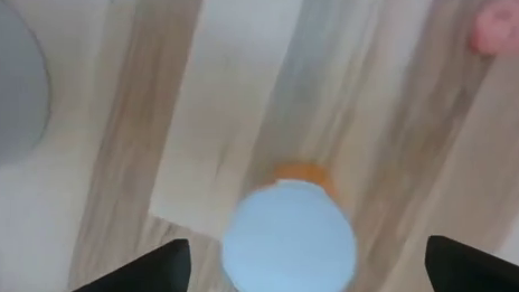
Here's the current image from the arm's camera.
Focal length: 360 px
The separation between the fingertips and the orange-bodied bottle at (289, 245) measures 7 mm.
